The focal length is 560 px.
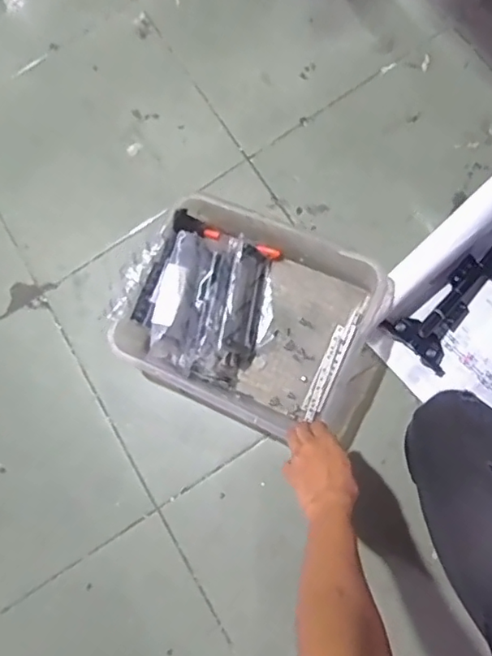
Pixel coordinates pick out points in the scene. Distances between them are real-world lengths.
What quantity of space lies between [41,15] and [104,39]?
4.82 inches

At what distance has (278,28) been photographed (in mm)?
958

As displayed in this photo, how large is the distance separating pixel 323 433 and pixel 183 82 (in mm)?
653

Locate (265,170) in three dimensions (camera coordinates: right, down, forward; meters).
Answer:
(0.036, -0.250, 0.910)

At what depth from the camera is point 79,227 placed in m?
0.955

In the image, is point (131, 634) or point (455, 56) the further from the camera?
point (455, 56)

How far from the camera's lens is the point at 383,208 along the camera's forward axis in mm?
862

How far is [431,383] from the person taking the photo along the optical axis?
765 millimetres

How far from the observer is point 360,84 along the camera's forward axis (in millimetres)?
909

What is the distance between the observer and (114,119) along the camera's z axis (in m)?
0.980

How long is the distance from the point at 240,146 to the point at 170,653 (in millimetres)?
761

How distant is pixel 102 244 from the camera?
94.1 cm

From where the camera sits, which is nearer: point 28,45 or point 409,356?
point 409,356

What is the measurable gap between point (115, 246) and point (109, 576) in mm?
499

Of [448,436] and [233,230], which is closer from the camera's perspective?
[448,436]

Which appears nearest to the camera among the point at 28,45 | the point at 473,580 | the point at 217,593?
the point at 473,580

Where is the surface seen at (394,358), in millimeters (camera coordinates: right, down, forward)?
(214, 44, 782)

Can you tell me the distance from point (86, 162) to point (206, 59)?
26.6cm

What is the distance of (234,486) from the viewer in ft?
2.603

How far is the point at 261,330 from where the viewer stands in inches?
33.27

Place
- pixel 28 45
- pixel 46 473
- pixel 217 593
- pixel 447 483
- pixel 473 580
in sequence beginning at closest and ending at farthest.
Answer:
pixel 473 580 < pixel 447 483 < pixel 217 593 < pixel 46 473 < pixel 28 45

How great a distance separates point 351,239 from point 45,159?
52.2 centimetres

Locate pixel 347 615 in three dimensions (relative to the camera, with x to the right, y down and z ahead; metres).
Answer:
(0.073, 0.205, 0.385)
